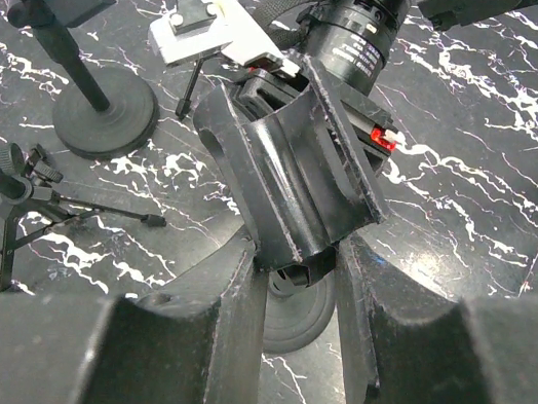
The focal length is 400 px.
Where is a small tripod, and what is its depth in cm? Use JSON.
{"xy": [9, 168], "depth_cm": 26.3}
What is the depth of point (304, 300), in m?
0.40
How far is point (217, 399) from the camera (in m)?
0.07
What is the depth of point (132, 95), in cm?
44.2
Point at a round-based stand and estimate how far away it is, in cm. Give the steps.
Location: (107, 135)
Edge pixels: (65, 144), (148, 85)
Size in the image = sqrt((148 - 65)^2 + (144 - 85)^2) = 102 px
Actual size: about 10.7 cm
Depth = focal length * actual size / size in the image = 400 * 10.7 / 102 = 42.0 cm
